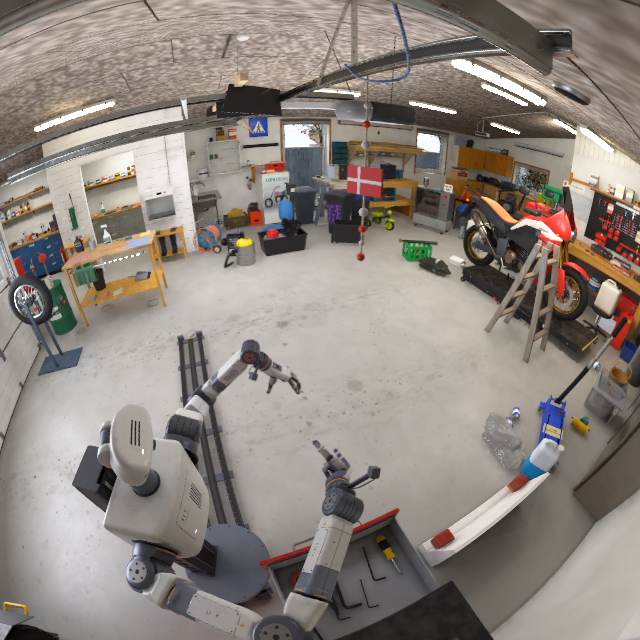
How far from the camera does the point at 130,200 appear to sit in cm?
537.0

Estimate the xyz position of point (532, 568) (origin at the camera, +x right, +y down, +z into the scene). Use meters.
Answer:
(1.318, 1.541, 1.120)

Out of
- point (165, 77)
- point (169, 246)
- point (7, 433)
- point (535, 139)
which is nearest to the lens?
point (7, 433)

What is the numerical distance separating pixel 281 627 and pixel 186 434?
0.584 meters

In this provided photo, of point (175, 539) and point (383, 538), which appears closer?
point (175, 539)

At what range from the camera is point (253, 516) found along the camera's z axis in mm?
1599

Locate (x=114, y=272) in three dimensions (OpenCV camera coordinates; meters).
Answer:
(-3.710, -0.858, 4.635)

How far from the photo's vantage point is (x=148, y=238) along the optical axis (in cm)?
328.6

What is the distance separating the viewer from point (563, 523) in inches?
51.48

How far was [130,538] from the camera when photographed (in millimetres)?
492

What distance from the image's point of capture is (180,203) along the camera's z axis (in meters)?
4.646

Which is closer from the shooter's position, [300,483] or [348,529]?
[348,529]

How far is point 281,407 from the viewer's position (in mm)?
2358

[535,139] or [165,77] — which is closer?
[165,77]

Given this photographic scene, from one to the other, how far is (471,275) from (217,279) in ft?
12.005

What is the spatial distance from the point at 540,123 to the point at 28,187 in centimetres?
1140.4

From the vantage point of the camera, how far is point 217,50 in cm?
221.1

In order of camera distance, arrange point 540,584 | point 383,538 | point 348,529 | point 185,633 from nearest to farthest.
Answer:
point 348,529 → point 383,538 → point 185,633 → point 540,584

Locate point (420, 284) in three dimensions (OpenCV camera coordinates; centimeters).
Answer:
(139.6, -49.3, 408.7)

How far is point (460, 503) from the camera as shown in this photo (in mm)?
1615

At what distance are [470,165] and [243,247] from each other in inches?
303.62

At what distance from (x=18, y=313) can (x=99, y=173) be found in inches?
165.88

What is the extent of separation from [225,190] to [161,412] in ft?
17.742
